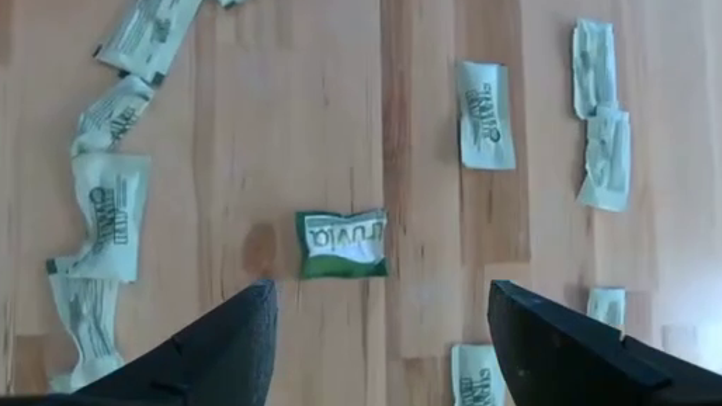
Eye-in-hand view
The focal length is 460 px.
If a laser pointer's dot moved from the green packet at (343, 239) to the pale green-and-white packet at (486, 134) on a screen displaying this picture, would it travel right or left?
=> Right.
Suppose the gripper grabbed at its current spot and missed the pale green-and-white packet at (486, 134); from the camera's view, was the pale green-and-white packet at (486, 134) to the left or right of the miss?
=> Right.
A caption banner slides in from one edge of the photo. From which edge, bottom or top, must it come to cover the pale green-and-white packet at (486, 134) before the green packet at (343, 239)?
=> Top.
